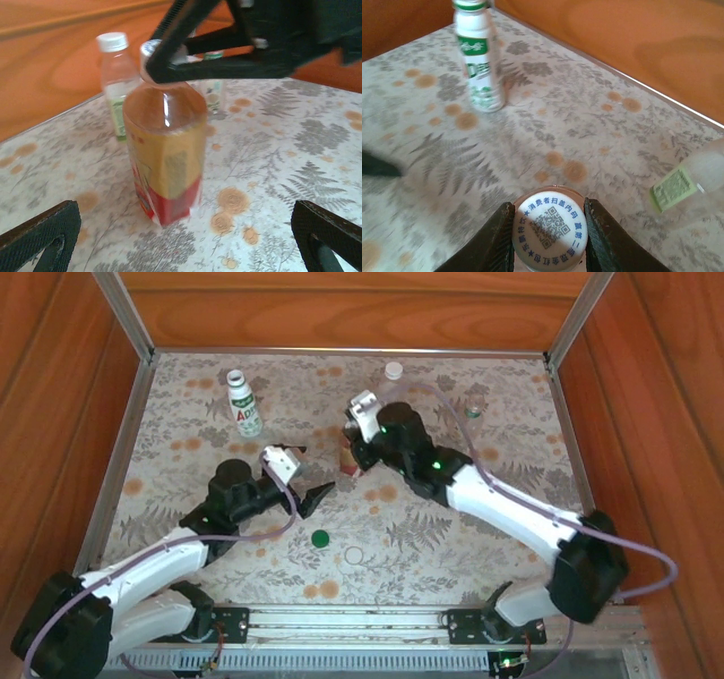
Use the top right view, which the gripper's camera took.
Which has the lower depth value, the white cap seen at <551, 226> or the point at <603, 32>?
white cap seen at <551, 226>
What depth would a depth sensor at the camera report for the point at <448, 186>? Measure in inches. Leave out the unit.
13
Give the depth of the point at <519, 170> relative to the camera. Measure in inches. Leave out the unit.
14
How much distance lies between the white cap seen at <551, 226> and the point at <674, 60>, point to point? Measure in inches. Leave out the unit.
20
Is the point at <552, 151> nearer to the point the photo was taken from than the point at <674, 60>?
yes
How much distance separates the camera from the point at <599, 22>? Measure in inches. Leave out the unit.
20
What's the distance between the point at <552, 151> and the point at <599, 22>? Measure in inches. Leave out the unit.
13
